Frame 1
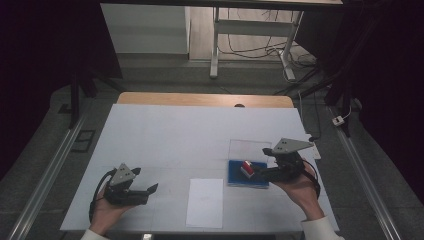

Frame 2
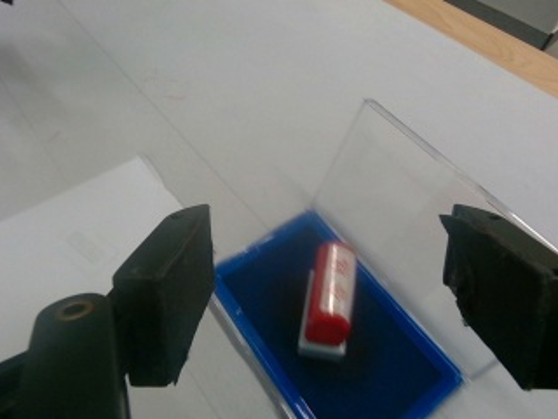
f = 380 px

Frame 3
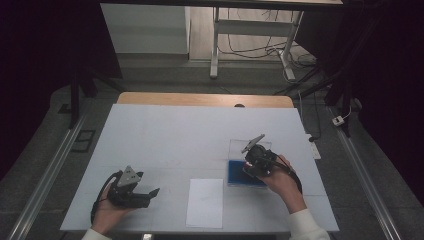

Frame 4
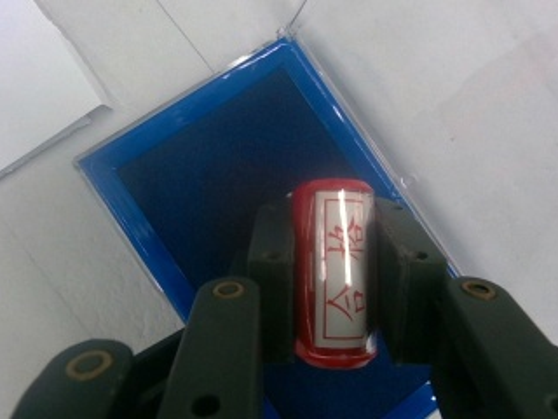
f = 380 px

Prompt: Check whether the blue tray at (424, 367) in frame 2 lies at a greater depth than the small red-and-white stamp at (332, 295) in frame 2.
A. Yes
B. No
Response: A. Yes

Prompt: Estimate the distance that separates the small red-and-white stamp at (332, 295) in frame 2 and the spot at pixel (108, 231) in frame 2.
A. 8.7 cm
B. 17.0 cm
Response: B. 17.0 cm

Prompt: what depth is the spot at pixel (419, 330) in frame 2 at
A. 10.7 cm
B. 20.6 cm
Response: B. 20.6 cm

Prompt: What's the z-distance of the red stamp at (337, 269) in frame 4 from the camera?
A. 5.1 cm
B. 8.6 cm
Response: B. 8.6 cm

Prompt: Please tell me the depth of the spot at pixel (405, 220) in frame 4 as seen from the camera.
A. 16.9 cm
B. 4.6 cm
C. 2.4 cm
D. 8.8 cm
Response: D. 8.8 cm

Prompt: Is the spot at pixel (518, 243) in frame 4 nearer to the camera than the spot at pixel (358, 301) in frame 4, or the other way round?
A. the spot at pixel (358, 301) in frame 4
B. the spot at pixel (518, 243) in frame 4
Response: A. the spot at pixel (358, 301) in frame 4

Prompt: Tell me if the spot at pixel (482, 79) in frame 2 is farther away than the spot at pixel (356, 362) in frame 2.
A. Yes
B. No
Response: A. Yes

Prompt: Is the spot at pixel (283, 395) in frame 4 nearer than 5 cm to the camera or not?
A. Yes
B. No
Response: B. No

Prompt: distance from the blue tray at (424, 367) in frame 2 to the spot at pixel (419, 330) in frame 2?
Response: 1.9 cm

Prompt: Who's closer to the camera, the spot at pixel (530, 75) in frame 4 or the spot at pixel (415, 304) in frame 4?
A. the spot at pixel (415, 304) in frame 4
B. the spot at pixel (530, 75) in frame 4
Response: A. the spot at pixel (415, 304) in frame 4

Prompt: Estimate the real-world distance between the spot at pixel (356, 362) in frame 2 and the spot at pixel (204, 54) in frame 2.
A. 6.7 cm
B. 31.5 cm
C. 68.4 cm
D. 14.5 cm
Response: B. 31.5 cm

